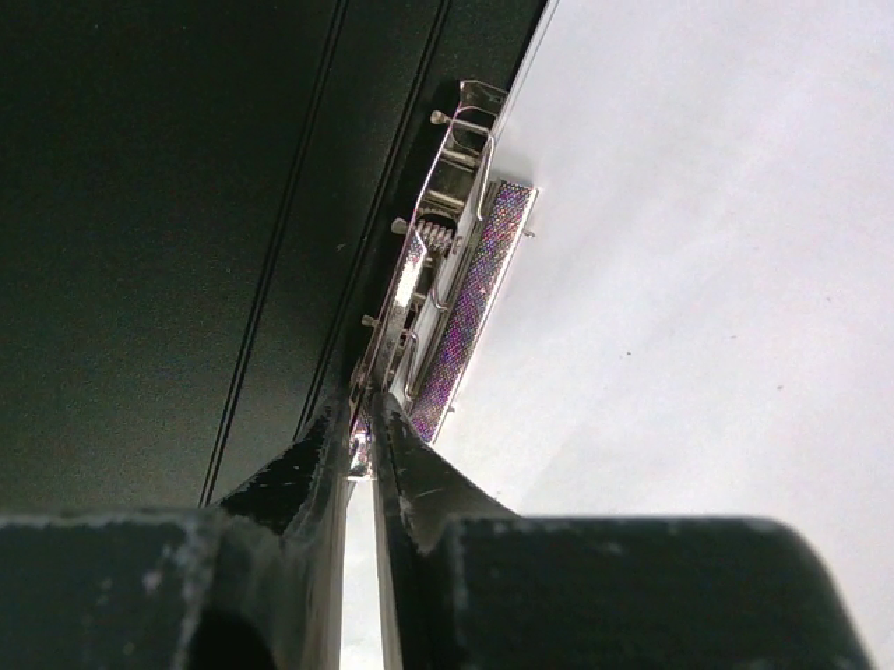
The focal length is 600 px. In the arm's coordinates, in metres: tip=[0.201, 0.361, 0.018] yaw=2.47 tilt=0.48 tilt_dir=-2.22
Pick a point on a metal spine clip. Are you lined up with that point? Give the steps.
Metal spine clip: at (447, 264)
Spot straight below the gripper: (358, 391)
Error right in the image ≈ 0.020 m
Error up in the image ≈ 0.035 m
Image right, in the arm's axes = (cos(yaw), sin(yaw)) = (cos(2.47), sin(2.47)) = (-0.783, 0.622)
Image up, in the arm's axes = (-sin(yaw), cos(yaw)) = (-0.622, -0.783)
Move = error right × image right + error up × image up = 0.020 × (-0.783, 0.622) + 0.035 × (-0.622, -0.783) = (-0.037, -0.015) m
Goal = tip + move = (0.201, 0.361) + (-0.037, -0.015) = (0.164, 0.346) m
Length of the move = √((-0.037)² + (-0.015)²) = 0.040 m
Lined up (within 0.02 m)? 0.040 ≥ 0.02, so no
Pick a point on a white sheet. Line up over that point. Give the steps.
White sheet: at (742, 278)
Spot straight below the gripper: (358, 391)
Error right in the image ≈ 0.095 m
Error up in the image ≈ 0.030 m
Image right, in the arm's axes = (cos(yaw), sin(yaw)) = (cos(2.47), sin(2.47)) = (-0.783, 0.622)
Image up, in the arm's axes = (-sin(yaw), cos(yaw)) = (-0.622, -0.783)
Move = error right × image right + error up × image up = 0.095 × (-0.783, 0.622) + 0.030 × (-0.622, -0.783) = (-0.093, 0.036) m
Goal = tip + move = (0.201, 0.361) + (-0.093, 0.036) = (0.108, 0.397) m
Length of the move = √((-0.093)² + 0.036²) = 0.100 m
Lined up to begin with (within 0.02 m)? 0.100 ≥ 0.02, so no
